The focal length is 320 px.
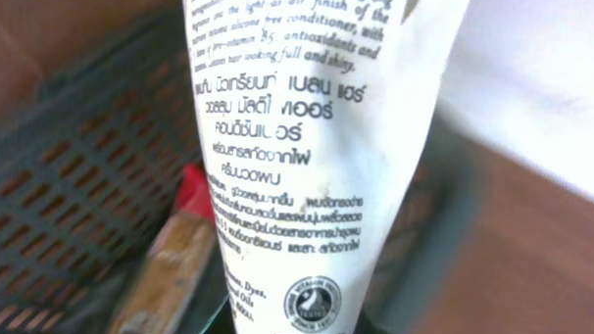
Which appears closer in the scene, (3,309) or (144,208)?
(3,309)

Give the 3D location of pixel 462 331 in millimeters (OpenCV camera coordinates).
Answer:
(223, 222, 425)

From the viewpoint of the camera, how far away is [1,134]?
22.2 centimetres

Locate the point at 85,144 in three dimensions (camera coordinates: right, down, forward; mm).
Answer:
(-186, -20, 277)

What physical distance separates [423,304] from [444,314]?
1.16 inches

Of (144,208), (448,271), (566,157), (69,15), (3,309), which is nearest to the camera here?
(69,15)

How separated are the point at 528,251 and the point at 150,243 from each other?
552mm

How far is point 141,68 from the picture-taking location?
28.5cm

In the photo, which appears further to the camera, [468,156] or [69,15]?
[468,156]

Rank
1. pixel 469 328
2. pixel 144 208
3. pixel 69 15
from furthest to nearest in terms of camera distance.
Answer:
pixel 469 328, pixel 144 208, pixel 69 15

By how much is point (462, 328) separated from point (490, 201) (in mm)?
210

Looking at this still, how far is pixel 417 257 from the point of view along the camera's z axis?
472mm

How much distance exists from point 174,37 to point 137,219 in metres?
0.221

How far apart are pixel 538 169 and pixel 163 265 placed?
0.614m

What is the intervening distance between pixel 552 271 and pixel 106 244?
0.612 metres

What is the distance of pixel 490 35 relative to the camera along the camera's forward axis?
1.474 ft

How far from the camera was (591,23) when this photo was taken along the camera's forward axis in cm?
37.6

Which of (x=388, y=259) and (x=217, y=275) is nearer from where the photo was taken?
(x=217, y=275)

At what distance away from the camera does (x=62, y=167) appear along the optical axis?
27.0 centimetres

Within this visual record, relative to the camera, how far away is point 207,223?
39.8 cm

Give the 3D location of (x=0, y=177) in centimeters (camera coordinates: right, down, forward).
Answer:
(-22.1, 0.8, 23.2)

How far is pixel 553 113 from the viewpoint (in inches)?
18.59

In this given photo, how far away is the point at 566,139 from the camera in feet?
1.597
